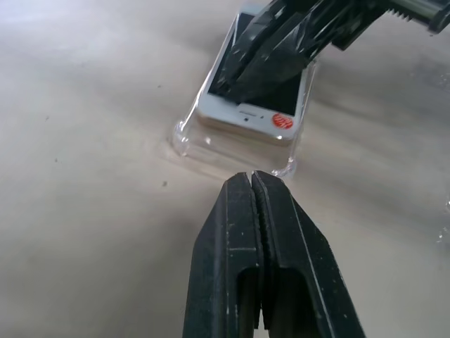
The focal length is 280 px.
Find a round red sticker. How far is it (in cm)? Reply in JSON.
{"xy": [281, 122], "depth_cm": 13.9}
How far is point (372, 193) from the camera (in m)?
0.132
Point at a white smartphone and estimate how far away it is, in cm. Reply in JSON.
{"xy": [264, 113], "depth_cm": 14.1}
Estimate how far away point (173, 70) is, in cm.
16.8
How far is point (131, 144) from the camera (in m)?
0.132
